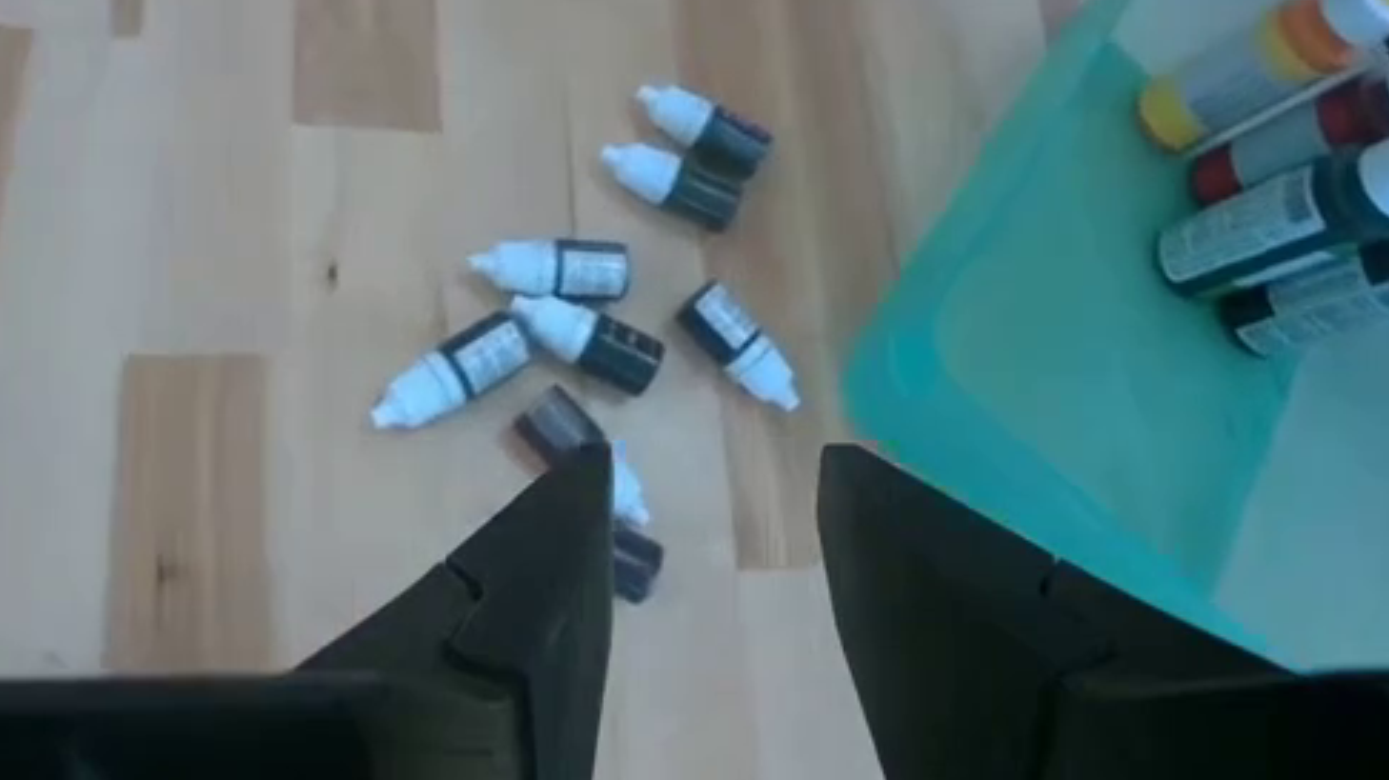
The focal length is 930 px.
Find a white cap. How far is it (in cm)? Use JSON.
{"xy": [641, 167], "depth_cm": 30.4}
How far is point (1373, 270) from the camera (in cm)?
32.6
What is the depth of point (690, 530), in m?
0.290
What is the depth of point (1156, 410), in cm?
36.1
